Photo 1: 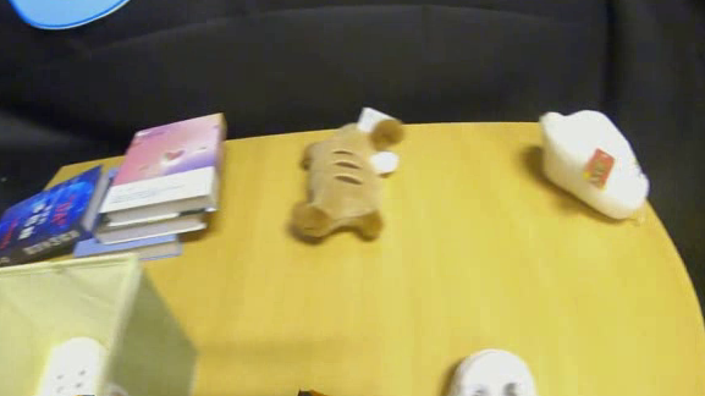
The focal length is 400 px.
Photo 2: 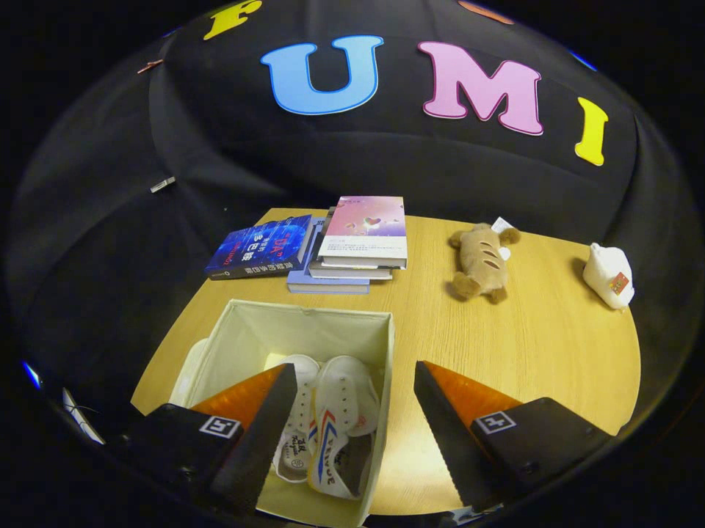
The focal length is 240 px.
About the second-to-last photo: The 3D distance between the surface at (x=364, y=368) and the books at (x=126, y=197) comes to 37.3 cm.
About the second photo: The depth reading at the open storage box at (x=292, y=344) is 31.1 cm.
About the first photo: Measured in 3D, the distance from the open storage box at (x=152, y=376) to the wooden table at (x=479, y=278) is 36.0 cm.
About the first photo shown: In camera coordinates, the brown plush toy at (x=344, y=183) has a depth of 50.0 cm.
